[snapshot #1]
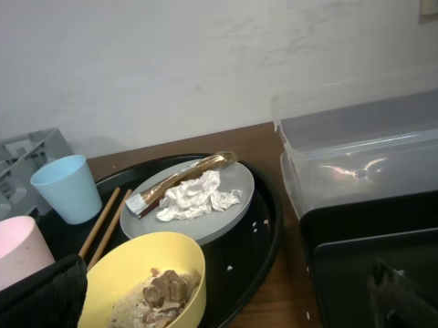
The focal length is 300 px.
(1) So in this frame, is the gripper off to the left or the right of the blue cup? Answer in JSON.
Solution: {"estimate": "right"}
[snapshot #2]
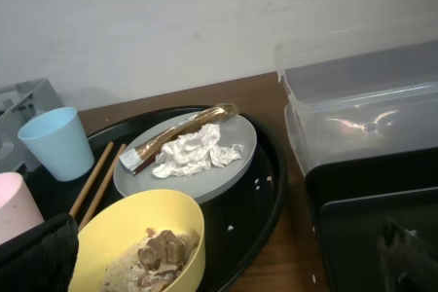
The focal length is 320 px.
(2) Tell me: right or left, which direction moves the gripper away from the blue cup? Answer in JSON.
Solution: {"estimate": "right"}
